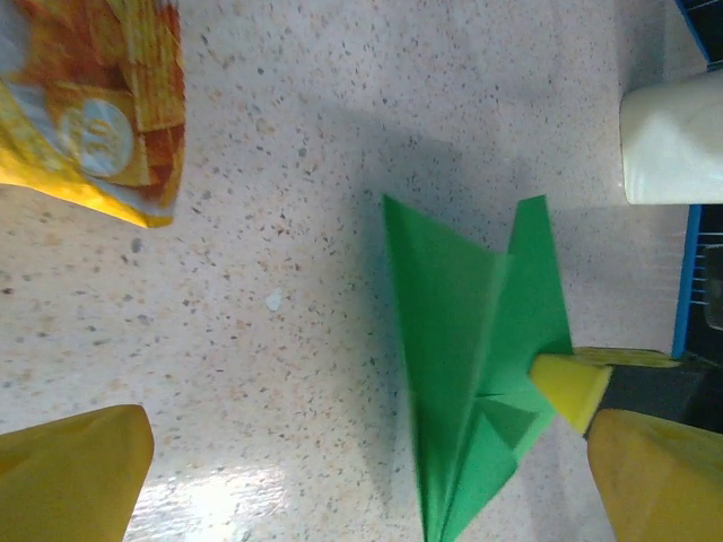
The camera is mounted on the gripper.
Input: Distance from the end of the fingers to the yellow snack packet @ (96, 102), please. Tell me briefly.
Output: Close to 112 mm.
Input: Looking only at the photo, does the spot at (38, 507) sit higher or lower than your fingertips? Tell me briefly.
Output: In the photo, the spot at (38, 507) appears lower than the fingertips.
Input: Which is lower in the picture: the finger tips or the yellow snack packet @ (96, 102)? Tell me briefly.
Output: In the picture, the finger tips appear lower than the yellow snack packet @ (96, 102).
